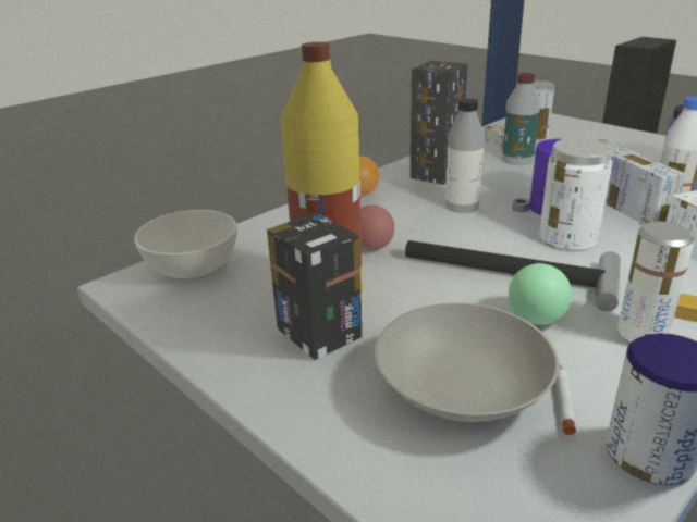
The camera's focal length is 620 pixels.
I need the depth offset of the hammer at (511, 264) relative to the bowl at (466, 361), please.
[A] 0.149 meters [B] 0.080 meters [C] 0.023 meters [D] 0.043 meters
A
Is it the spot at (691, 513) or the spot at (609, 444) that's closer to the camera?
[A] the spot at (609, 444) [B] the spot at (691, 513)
A
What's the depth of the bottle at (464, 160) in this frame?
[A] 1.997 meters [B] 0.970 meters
B
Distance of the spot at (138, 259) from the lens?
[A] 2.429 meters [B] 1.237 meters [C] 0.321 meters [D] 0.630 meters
A
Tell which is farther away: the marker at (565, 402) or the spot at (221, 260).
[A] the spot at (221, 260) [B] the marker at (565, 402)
A
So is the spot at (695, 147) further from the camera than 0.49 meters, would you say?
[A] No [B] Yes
B
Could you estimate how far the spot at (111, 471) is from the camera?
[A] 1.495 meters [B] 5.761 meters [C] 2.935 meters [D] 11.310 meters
A
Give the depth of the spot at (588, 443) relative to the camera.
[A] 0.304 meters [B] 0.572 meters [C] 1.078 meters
B
